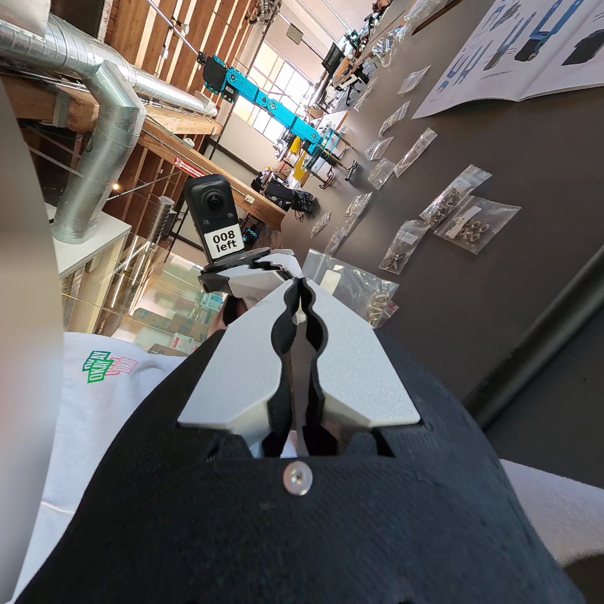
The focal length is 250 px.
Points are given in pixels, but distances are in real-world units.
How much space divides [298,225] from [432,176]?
1.522 ft

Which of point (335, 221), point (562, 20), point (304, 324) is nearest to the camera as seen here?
point (562, 20)

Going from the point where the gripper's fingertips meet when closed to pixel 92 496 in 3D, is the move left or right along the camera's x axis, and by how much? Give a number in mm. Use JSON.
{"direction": "left", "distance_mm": 41}

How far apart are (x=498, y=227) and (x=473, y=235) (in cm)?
1.8

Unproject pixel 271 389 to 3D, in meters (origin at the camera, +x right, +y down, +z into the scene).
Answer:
(-0.009, 0.025, 0.072)

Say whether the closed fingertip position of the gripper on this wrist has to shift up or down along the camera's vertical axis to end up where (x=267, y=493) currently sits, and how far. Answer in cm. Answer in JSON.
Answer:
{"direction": "down", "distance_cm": 4.9}

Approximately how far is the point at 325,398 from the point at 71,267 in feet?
12.225

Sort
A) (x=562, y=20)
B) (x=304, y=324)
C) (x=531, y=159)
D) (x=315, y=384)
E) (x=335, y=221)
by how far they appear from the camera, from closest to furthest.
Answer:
(x=315, y=384), (x=531, y=159), (x=562, y=20), (x=304, y=324), (x=335, y=221)

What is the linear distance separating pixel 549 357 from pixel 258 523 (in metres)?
0.156

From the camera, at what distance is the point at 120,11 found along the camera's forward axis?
123.21 inches

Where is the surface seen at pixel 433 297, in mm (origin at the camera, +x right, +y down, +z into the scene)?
(110, -4, 212)

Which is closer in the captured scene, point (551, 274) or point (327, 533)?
point (327, 533)

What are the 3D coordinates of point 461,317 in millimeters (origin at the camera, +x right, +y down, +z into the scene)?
(116, 11, 183)

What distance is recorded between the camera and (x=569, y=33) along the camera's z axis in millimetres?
212

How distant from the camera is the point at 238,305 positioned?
245 millimetres

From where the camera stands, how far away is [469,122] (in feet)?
0.903

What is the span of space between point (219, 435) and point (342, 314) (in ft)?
0.202

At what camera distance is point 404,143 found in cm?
38.3

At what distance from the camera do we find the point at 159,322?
2989 mm

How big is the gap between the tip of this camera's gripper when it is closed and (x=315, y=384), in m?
0.088

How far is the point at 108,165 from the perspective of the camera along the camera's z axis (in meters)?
2.658

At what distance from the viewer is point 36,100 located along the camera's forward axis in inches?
79.33

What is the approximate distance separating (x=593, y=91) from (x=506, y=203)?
8.7 centimetres

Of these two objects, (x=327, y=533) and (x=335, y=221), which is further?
(x=335, y=221)

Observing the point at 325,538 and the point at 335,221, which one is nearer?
the point at 325,538

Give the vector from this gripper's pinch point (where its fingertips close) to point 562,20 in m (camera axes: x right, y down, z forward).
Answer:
(0.225, -0.229, 0.065)

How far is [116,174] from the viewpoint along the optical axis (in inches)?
110.20
